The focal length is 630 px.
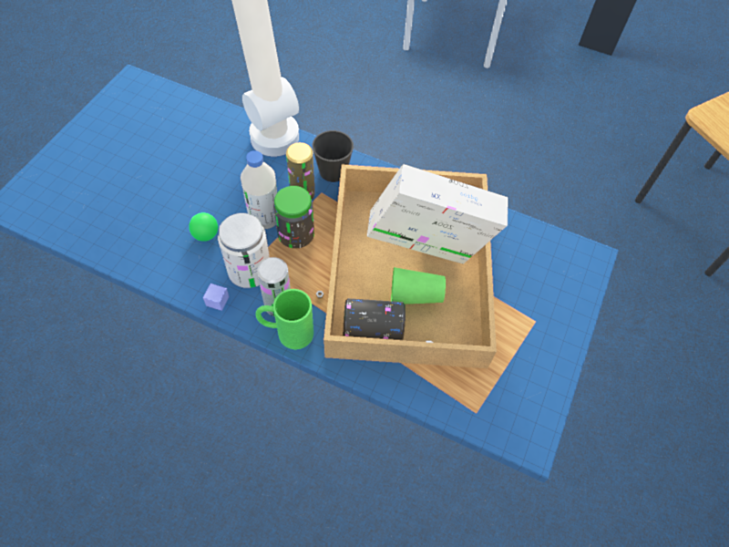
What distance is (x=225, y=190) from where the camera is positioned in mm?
1343

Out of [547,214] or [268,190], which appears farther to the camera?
[547,214]

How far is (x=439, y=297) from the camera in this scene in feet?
3.828

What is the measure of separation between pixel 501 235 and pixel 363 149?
135.7 centimetres

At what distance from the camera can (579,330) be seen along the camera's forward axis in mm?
1196

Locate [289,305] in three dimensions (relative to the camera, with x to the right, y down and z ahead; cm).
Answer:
(-13.7, 5.9, 113.9)

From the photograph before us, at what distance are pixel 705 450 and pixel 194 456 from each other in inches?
62.37

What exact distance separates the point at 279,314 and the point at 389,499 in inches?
37.80

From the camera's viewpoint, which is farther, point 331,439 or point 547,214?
point 547,214

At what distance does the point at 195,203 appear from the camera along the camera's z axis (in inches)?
52.07

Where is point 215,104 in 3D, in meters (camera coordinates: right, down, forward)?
(-0.352, -0.399, 1.476)

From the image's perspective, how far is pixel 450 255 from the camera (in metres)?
1.190

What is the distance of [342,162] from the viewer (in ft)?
4.273

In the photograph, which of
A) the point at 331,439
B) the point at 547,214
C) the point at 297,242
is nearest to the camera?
the point at 297,242

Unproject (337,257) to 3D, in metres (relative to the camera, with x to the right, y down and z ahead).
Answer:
(-0.051, -0.030, 1.182)

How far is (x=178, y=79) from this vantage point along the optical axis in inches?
107.77

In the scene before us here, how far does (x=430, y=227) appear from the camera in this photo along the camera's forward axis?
3.637 feet

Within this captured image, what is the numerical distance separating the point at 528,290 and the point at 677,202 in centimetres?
156.5

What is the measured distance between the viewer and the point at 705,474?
1918 millimetres

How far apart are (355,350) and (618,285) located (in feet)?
4.862

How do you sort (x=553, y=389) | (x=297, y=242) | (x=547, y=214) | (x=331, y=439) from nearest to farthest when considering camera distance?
(x=553, y=389) < (x=297, y=242) < (x=331, y=439) < (x=547, y=214)

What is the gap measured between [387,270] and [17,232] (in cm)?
75.5
